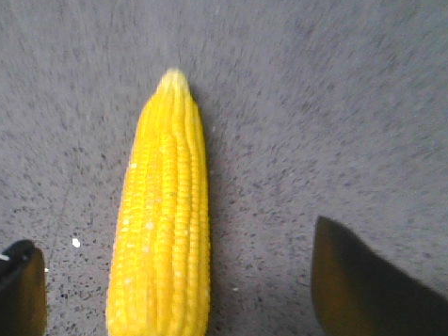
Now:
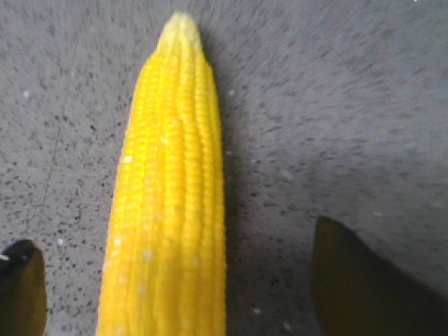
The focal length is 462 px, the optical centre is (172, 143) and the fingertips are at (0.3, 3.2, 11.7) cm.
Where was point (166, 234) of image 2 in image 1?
[163, 213]
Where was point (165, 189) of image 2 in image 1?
[162, 182]
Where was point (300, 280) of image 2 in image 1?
[269, 265]
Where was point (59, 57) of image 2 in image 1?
[77, 106]
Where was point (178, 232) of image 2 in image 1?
[172, 211]
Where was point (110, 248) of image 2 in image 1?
[120, 228]
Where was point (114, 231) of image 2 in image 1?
[123, 215]
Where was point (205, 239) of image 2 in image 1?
[193, 218]
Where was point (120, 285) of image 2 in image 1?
[128, 250]
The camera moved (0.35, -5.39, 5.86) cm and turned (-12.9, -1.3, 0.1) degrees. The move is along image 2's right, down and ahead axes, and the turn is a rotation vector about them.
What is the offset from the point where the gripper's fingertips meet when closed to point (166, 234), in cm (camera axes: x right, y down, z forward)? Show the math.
In image 1: (163, 213)
Lens distortion: small
Without the rotation = (163, 213) rotated by (12.9, 1.3, -0.1) degrees = (174, 108)
Parallax in y = 108 - 234 = -126 px
Pixels from centre = 108 - 143 = -35 px
Depth = (focal length × move down - pixels from centre × move ahead) / parallax = (462 × (-5.39) - (-35) × 5.86) / (-126) = (-2490.18 - (-205.1)) / (-126) = -2285.08 / (-126) = 18.1 cm
Right of the camera = (x - centre x) × depth / focal length = (166 - 172) × 18.1 / 462 = -0.2 cm
Down from the camera = (y - centre y) × depth / focal length = (234 - 143) × 18.1 / 462 = 3.6 cm
Offset = (right, down, depth) - fingertips = (-0.2, 3.6, 18.1) - (0.3, 3.2, 11.7) = (-0.5, 0.4, 6.4) cm
Would the fingertips close on that exact spot? no
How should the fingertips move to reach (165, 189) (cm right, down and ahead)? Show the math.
In image 1: (162, 182)
Lens distortion: small
Without the rotation = (162, 182) rotated by (12.9, 1.3, -0.1) degrees = (172, 77)
Parallax in y = 77 - 189 = -112 px
Pixels from centre = 77 - 143 = -66 px
Depth = (focal length × move down - pixels from centre × move ahead) / parallax = (462 × (-5.39) - (-66) × 5.86) / (-112) = (-2490.18 - (-386.76)) / (-112) = -2103.42 / (-112) = 18.8 cm
Right of the camera = (x - centre x) × depth / focal length = (165 - 172) × 18.8 / 462 = -0.3 cm
Down from the camera = (y - centre y) × depth / focal length = (189 - 143) × 18.8 / 462 = 1.9 cm
Offset = (right, down, depth) - fingertips = (-0.3, 1.9, 18.8) - (0.3, 3.2, 11.7) = (-0.6, -1.3, 7.1) cm
Would the fingertips close on that exact spot? no
